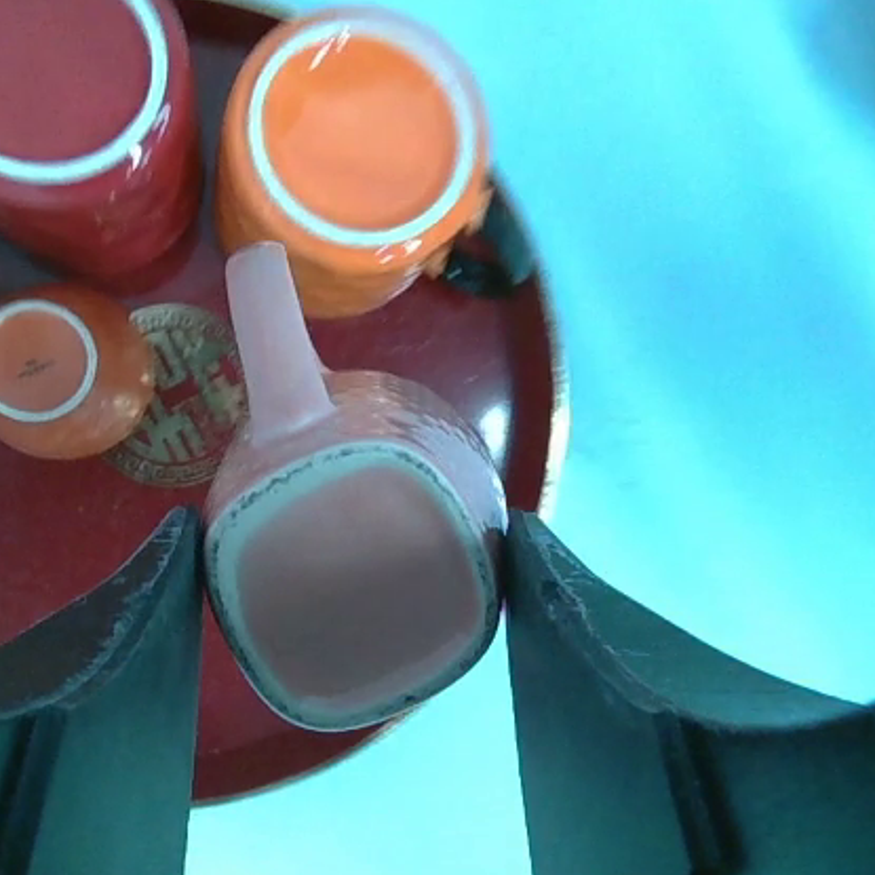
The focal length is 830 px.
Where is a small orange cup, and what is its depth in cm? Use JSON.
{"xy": [355, 131], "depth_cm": 25.1}
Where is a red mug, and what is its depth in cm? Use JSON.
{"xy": [41, 72], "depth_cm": 23.2}
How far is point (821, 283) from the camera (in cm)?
37.0
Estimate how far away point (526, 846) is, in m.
0.03
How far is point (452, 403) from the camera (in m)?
0.34
